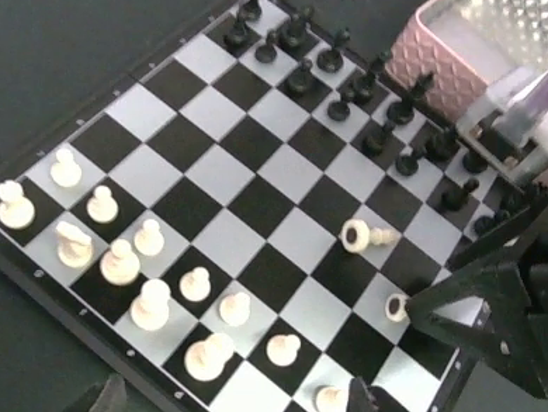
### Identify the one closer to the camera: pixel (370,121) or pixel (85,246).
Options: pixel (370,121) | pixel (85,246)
pixel (85,246)

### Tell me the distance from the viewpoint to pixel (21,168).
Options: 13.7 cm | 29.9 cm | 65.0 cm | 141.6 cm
29.9 cm

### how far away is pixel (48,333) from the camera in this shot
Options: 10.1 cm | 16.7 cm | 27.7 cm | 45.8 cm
27.7 cm

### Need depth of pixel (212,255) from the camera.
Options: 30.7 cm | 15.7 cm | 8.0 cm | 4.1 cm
30.7 cm

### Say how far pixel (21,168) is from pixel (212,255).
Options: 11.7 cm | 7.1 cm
11.7 cm

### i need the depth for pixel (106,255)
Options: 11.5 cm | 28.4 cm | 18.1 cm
28.4 cm

